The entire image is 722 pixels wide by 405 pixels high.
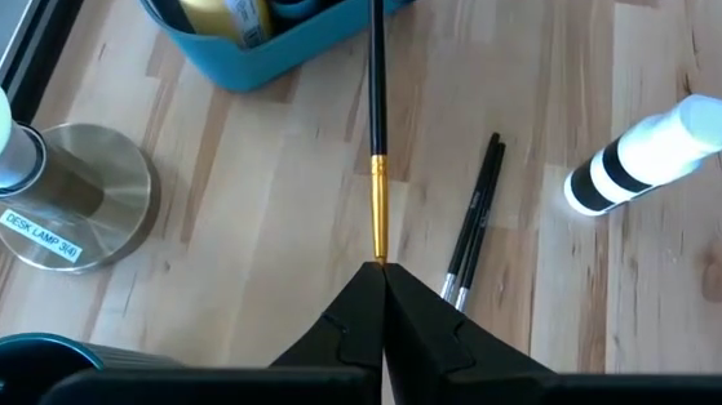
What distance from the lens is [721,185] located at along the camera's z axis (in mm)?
287

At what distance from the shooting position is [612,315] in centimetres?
26.0

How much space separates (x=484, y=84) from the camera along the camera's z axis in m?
0.308

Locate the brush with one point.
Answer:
(376, 125)

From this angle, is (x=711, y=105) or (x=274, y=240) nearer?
(x=711, y=105)

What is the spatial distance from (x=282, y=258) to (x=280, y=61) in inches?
5.19

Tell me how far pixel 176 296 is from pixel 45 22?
22.7cm

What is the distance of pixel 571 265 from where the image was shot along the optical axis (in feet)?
0.883

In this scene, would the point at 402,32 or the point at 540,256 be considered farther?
the point at 402,32

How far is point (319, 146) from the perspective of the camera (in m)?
0.291

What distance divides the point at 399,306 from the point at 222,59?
21.9cm

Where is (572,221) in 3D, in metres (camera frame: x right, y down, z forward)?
(0.138, 0.012, 0.278)

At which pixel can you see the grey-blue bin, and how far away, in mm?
(266, 59), 269 mm

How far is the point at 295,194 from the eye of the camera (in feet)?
0.918

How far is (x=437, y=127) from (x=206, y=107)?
0.165 m

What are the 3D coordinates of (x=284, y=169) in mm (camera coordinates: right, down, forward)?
(-52, -22, 285)

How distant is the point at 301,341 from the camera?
2.59 inches

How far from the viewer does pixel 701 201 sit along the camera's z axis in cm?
28.3

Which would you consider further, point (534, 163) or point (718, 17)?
point (718, 17)
